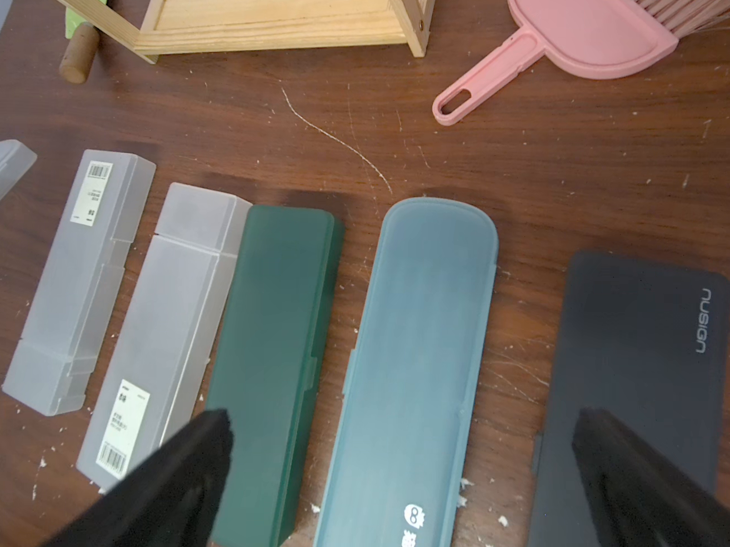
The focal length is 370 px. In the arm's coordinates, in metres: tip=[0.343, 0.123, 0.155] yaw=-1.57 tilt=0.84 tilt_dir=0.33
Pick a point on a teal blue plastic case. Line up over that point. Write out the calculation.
Teal blue plastic case: at (416, 356)
Where the gripper would land: (463, 389)
Offset right in the picture ≈ -0.026 m
Offset up in the picture ≈ 0.017 m
Picture right, in the arm's axes = (cos(yaw), sin(yaw)) = (cos(-1.57), sin(-1.57)) = (0.001, -1.000)
Picture up, in the arm's axes = (-sin(yaw), cos(yaw)) = (1.000, 0.001)
Move = offset right × picture right + offset up × picture up = -0.026 × (0.001, -1.000) + 0.017 × (1.000, 0.001) = (0.017, 0.026) m
Target = tip + move = (0.343, 0.123) + (0.017, 0.026) = (0.360, 0.149) m
Distance to move = √(0.017² + 0.026²) = 0.031 m
Lined up before moving (within 0.02 m)? 0.031 ≥ 0.02, so no
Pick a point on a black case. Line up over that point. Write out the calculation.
Black case: at (639, 363)
Where the gripper would land: (463, 389)
Offset right in the picture ≈ 0.085 m
Offset up in the picture ≈ 0.015 m
Picture right, in the arm's axes = (cos(yaw), sin(yaw)) = (cos(-1.57), sin(-1.57)) = (0.001, -1.000)
Picture up, in the arm's axes = (-sin(yaw), cos(yaw)) = (1.000, 0.001)
Move = offset right × picture right + offset up × picture up = 0.085 × (0.001, -1.000) + 0.015 × (1.000, 0.001) = (0.015, -0.085) m
Target = tip + move = (0.343, 0.123) + (0.015, -0.085) = (0.358, 0.038) m
Distance to move = √(0.015² + (-0.085)²) = 0.086 m
Lined up before moving (within 0.02 m)? 0.086 ≥ 0.02, so no
